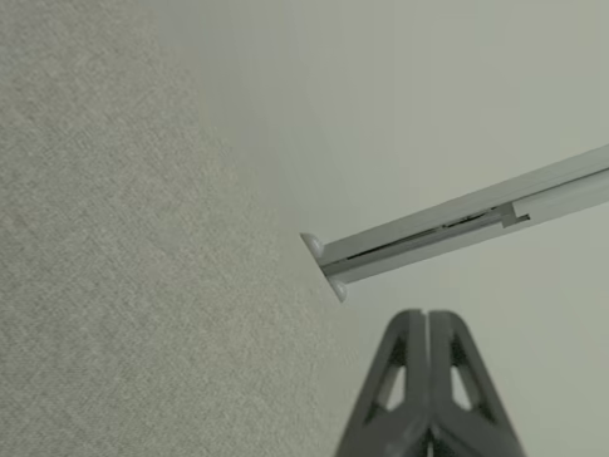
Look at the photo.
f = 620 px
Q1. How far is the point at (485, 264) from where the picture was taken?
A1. About 0.783 metres

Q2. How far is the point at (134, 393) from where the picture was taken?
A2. About 0.237 metres

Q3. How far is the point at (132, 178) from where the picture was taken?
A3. About 0.291 metres

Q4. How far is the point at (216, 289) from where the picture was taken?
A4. About 0.313 metres

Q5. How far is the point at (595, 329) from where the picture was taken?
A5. About 0.791 metres

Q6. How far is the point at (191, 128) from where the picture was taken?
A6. About 0.368 metres

